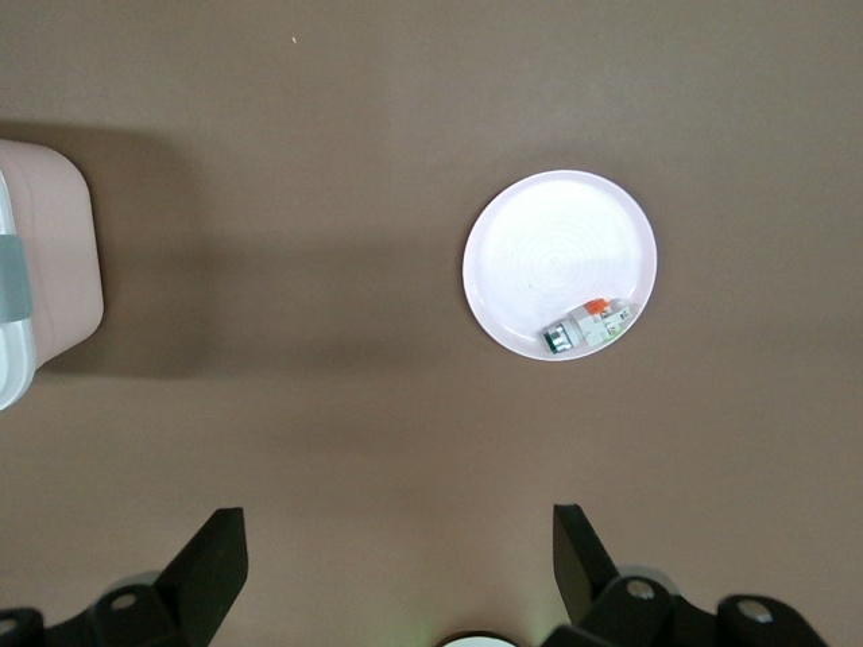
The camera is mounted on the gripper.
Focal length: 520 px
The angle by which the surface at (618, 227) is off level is 6 deg.
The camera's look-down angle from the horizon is 74 deg.
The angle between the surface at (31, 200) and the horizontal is 79 deg.
